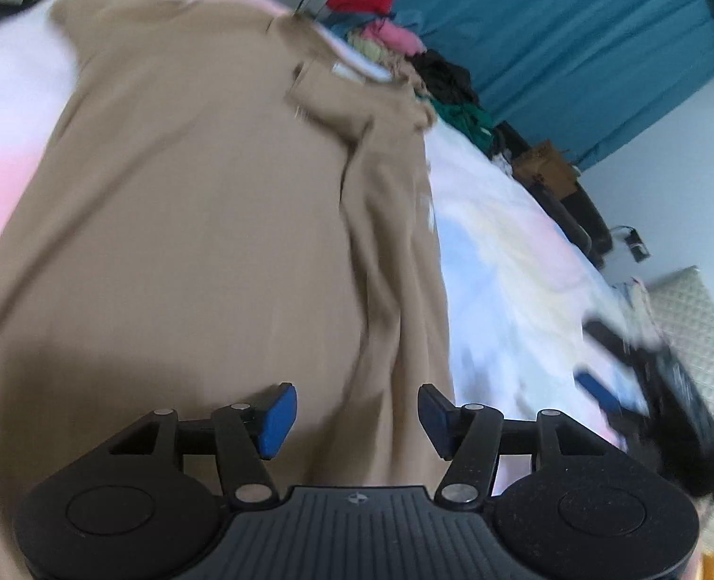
From the camera's viewpoint, the closer of point (414, 8) and point (348, 210) is point (348, 210).
When point (364, 98) and point (562, 161) are compared by camera distance, the farther is point (562, 161).
Taking depth into account, point (443, 67) and point (348, 210) are 128 cm apart.
The camera sees point (257, 270) at a depth of 19 cm.
Point (202, 72) is at a depth of 24 cm.
Going straight from point (202, 72) to point (562, 161) covers 179 cm.
The image puts point (443, 67) at a depth of 117 cm.
From point (257, 270) to point (414, 8) it is 159 cm.
